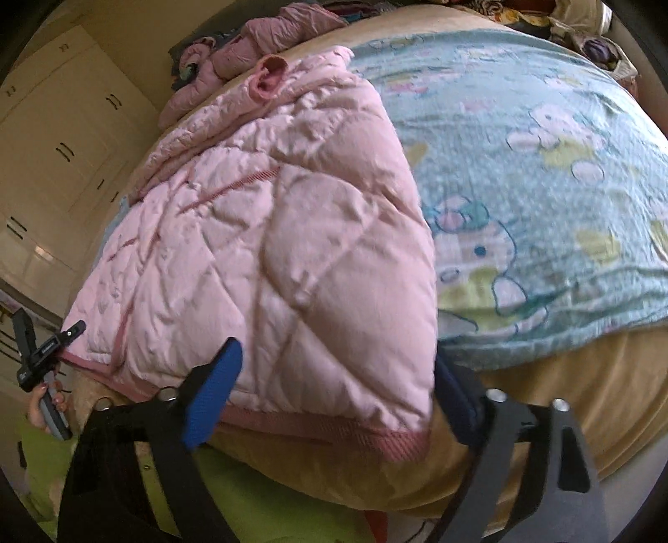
distance the surface at [411, 240] to the surface at [272, 138]: 18.5 cm
the surface at [457, 375] observed depth: 7.7 cm
farther target (the surface at [270, 217], the surface at [516, 361]): the surface at [270, 217]
